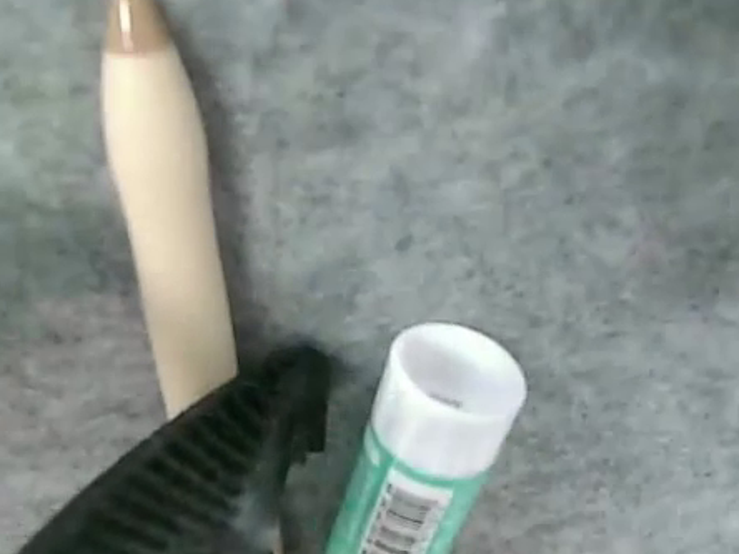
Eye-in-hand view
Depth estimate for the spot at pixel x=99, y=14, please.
About 0.082 m.
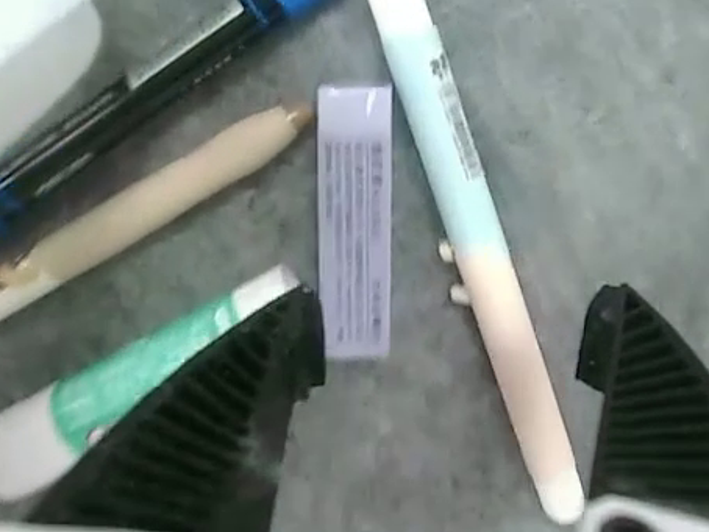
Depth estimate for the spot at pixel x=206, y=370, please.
About 0.109 m.
